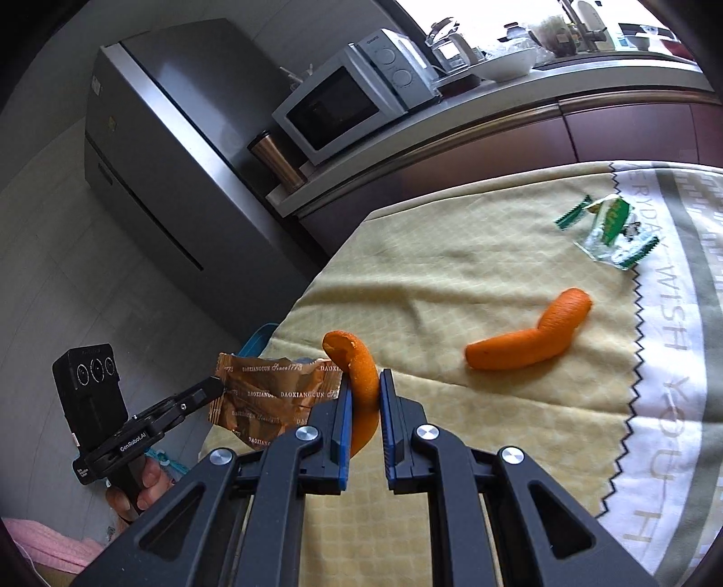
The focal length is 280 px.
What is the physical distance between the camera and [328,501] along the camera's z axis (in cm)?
15.0

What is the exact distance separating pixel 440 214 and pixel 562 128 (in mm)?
333

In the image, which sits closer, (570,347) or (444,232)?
(570,347)

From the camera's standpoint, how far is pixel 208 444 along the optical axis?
278 millimetres

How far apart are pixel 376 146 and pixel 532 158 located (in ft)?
1.02

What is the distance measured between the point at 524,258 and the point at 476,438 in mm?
141

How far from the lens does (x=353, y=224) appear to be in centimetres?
69.7

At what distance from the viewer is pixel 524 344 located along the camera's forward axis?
130 millimetres

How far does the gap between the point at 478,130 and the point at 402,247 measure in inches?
12.60

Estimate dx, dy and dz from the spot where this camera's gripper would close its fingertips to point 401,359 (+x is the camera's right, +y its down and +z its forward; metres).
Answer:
(0.026, -0.002, 0.072)

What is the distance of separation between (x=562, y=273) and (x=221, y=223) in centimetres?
84.8

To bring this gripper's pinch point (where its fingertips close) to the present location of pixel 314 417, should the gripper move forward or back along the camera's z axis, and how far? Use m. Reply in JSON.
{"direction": "back", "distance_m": 0.041}

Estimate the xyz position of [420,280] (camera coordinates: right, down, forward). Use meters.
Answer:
(0.050, -0.028, 0.240)

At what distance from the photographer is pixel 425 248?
0.28m

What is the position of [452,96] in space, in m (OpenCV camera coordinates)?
(0.220, -0.542, 0.512)

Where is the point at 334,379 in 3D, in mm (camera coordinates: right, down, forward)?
(-20, 44, 180)

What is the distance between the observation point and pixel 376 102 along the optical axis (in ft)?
1.77

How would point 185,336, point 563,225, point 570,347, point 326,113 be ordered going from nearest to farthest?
point 570,347
point 563,225
point 326,113
point 185,336

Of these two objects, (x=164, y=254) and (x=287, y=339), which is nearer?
(x=287, y=339)

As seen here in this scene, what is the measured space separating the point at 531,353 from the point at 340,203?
2.029ft

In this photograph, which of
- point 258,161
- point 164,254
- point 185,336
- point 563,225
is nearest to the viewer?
point 563,225

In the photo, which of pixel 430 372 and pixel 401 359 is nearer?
pixel 430 372

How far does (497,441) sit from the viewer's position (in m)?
0.12

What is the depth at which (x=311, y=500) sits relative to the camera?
15.6cm

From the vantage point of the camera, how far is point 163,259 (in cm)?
108.8

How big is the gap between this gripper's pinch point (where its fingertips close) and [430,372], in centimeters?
6.4

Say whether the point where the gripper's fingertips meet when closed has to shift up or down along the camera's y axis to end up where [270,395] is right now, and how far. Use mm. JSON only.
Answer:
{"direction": "down", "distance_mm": 23}
